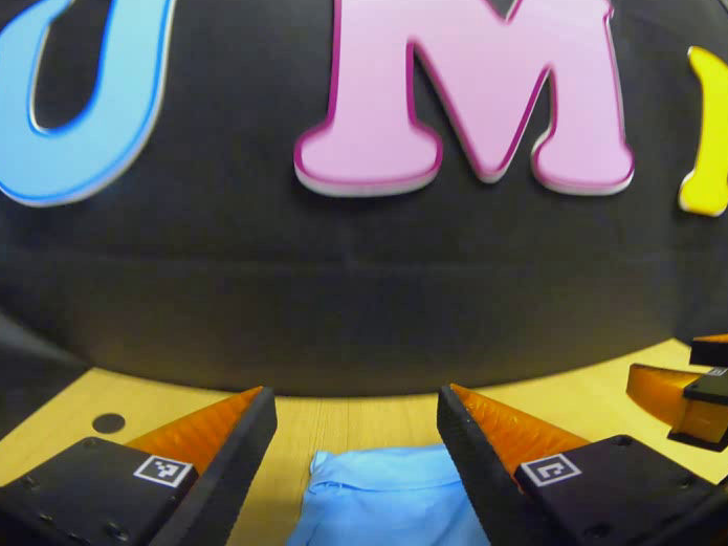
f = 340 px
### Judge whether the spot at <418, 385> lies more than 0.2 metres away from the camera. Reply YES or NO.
YES

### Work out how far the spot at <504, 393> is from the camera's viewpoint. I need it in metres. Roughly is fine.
Estimated at 0.40 metres.

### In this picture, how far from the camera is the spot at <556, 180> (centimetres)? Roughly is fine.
It's about 25 centimetres away.

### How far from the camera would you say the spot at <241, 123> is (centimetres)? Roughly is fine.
It's roughly 22 centimetres from the lens.

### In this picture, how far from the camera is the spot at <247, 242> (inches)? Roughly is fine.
Close to 11 inches.

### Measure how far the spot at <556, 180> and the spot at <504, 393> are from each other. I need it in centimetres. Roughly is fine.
I get 32 centimetres.

